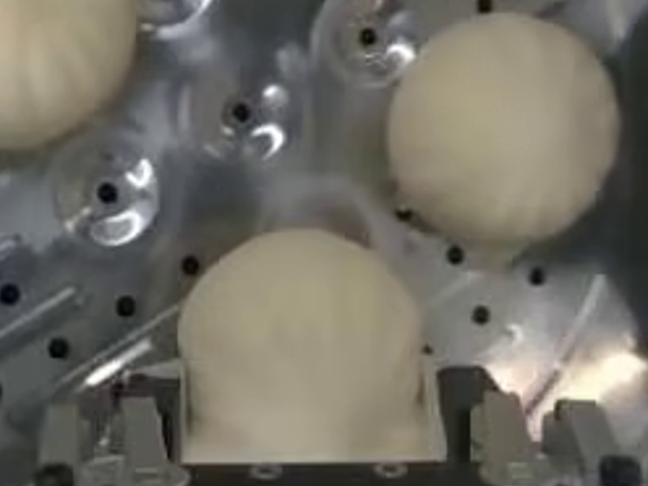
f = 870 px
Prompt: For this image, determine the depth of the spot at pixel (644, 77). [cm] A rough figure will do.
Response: approximately 27 centimeters

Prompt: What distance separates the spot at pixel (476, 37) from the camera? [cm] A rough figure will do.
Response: approximately 27 centimeters

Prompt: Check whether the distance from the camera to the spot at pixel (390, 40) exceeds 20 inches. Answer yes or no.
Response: no

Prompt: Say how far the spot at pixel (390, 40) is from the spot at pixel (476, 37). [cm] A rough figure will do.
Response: approximately 4 centimeters

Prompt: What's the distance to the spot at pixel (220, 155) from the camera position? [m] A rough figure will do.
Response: approximately 0.28 meters

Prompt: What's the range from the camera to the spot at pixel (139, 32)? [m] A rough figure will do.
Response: approximately 0.27 meters

